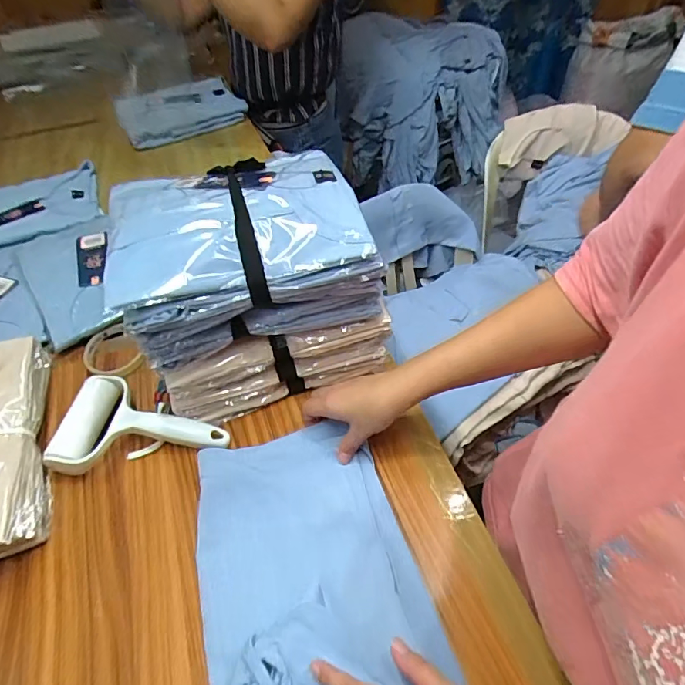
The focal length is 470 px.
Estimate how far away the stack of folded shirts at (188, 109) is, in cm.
105.5
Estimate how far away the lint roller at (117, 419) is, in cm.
52.3
